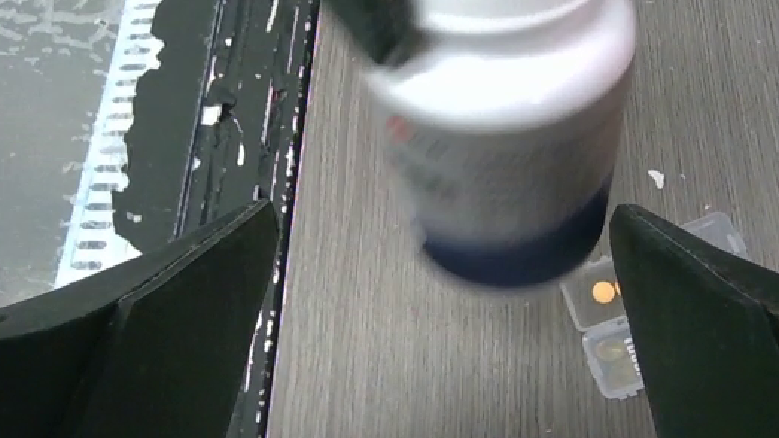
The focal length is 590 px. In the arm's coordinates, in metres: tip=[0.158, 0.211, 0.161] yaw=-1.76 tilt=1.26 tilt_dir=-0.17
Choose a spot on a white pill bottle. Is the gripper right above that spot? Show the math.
White pill bottle: at (502, 118)
Spot straight below the gripper: (440, 216)
Error right in the image ≈ 0.016 m
Error up in the image ≈ -0.003 m
Image right, in the arm's axes = (cos(yaw), sin(yaw)) = (cos(-1.76), sin(-1.76)) = (-0.188, -0.982)
Image up, in the arm's axes = (-sin(yaw), cos(yaw)) = (0.982, -0.188)
Move = error right * image right + error up * image up = 0.016 * (-0.188, -0.982) + (-0.003) * (0.982, -0.188) = (-0.006, -0.015) m
Goal = tip + move = (0.158, 0.211) + (-0.006, -0.015) = (0.152, 0.196) m
Distance to move = sqrt((-0.006)^2 + (-0.015)^2) = 0.016 m
Lined up (within 0.02 m)? 0.016 < 0.02, so yes
